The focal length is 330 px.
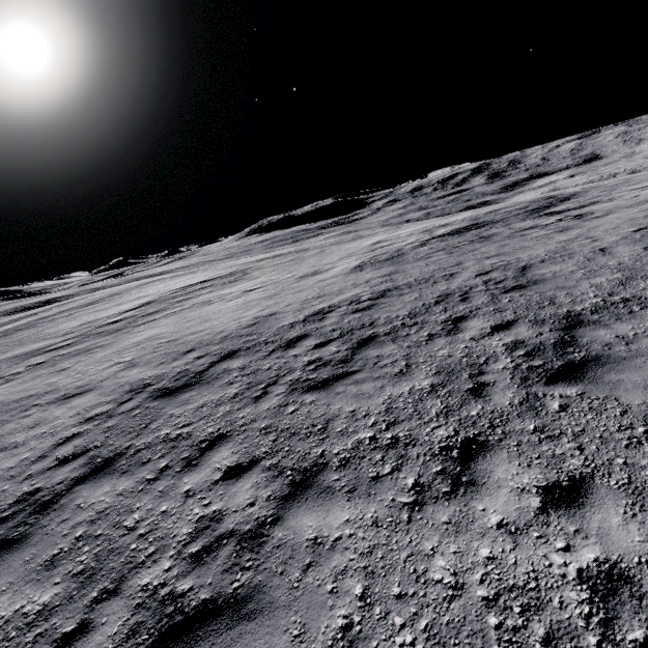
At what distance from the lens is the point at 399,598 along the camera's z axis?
293cm

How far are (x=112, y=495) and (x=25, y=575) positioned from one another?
123 centimetres

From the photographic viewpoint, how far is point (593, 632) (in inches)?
95.7

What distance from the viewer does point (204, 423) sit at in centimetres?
647

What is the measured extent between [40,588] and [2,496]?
3195 mm

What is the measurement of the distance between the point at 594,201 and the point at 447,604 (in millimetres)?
22928

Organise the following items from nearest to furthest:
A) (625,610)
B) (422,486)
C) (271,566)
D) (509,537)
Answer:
(625,610)
(509,537)
(271,566)
(422,486)

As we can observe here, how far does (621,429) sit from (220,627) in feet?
15.9

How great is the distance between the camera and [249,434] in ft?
18.9

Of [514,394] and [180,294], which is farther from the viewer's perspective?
[180,294]

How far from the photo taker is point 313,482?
441 centimetres

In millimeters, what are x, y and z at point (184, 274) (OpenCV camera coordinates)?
(-19585, -6940, 46311)

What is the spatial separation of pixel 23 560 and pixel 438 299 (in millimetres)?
9630

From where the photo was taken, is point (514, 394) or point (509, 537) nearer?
point (509, 537)

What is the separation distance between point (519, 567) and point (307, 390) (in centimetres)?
432

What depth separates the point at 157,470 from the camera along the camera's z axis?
5.51 m

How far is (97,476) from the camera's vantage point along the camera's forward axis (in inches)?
228

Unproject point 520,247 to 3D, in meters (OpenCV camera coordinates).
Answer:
(7.39, -2.88, 12.51)

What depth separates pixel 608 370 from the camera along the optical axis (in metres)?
4.93

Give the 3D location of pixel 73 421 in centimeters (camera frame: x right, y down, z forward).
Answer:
(-624, 243, 821)

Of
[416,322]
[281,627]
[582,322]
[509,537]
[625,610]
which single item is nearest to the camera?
[625,610]

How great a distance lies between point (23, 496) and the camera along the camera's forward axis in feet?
19.2

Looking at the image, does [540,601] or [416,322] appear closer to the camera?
[540,601]
